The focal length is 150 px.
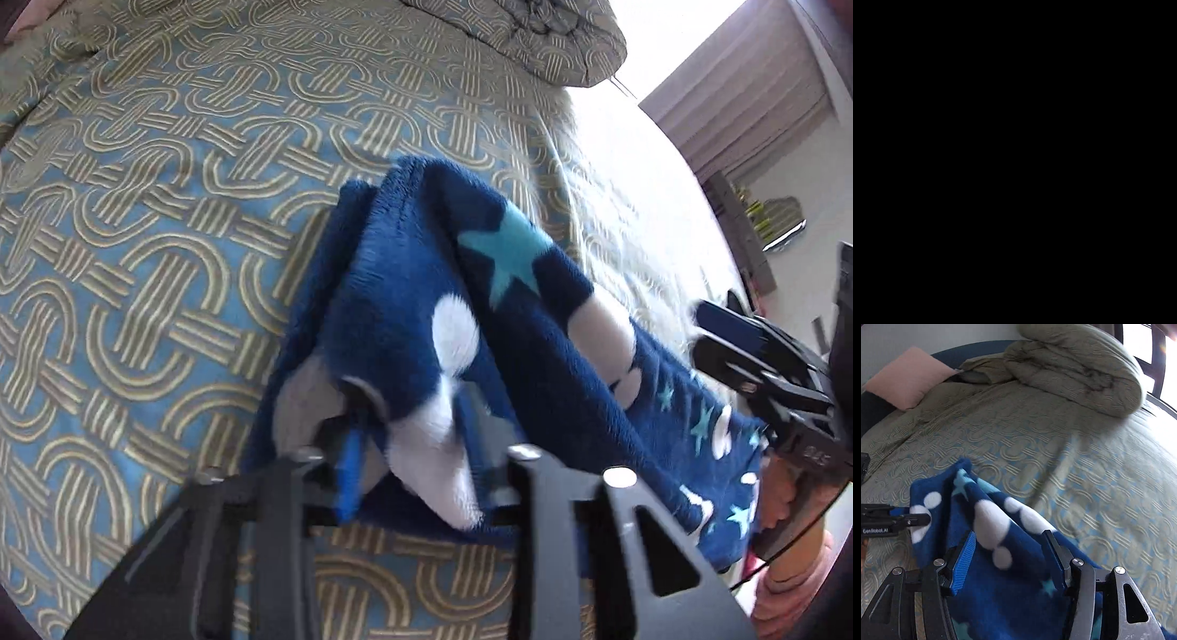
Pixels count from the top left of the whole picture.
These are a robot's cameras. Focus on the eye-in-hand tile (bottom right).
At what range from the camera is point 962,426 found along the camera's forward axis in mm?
403

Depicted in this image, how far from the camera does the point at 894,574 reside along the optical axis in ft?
0.169

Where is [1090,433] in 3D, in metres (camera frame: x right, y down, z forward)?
(0.189, -0.129, 0.349)

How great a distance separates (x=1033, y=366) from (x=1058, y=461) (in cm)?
57.1

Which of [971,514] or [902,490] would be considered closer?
[971,514]

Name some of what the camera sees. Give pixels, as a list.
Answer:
- rolled duvet (1075, 368)
- pink pillow (910, 377)

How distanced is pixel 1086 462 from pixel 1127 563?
8.18 inches

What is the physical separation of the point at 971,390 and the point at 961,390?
0.155ft

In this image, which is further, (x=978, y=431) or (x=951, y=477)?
(x=978, y=431)

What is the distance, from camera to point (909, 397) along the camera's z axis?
0.484 meters

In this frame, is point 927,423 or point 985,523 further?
point 927,423

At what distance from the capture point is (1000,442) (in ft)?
1.110

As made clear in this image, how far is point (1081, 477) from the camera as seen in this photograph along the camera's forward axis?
0.265 meters

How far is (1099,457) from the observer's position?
0.294 meters

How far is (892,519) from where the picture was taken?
119mm

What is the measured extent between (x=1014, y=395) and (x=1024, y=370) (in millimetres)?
203

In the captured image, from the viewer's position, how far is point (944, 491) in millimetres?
219

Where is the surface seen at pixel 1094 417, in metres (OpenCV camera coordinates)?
(0.245, -0.209, 0.406)
